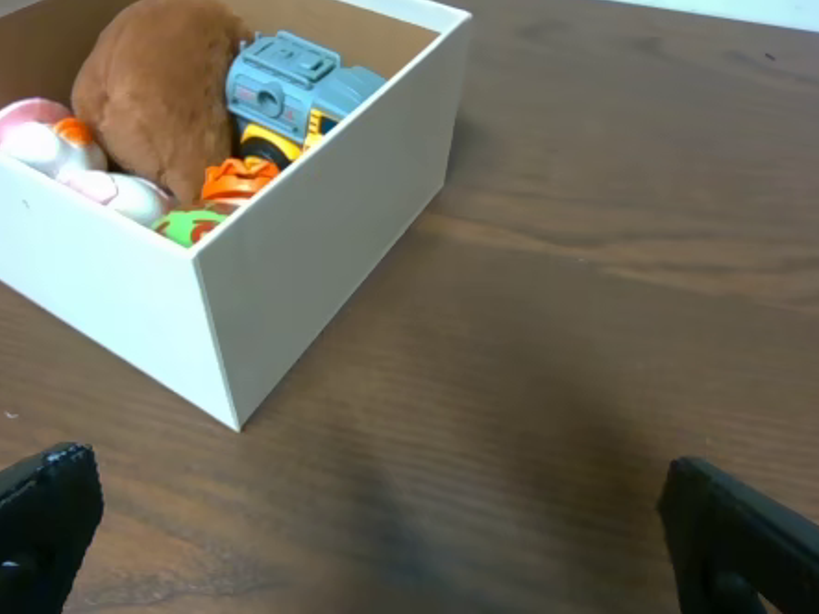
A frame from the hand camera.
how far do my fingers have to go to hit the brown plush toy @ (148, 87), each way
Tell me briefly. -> 0.105 m left, 0.037 m up and 0.212 m forward in the hand's frame.
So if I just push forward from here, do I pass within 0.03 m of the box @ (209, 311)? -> No
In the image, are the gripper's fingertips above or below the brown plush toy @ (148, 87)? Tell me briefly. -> The gripper's fingertips appear below the brown plush toy @ (148, 87) in the image.
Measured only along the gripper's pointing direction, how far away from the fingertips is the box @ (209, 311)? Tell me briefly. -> 0.090 m from the fingertips.
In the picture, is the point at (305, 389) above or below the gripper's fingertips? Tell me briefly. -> The point at (305, 389) appears above the gripper's fingertips in the picture.
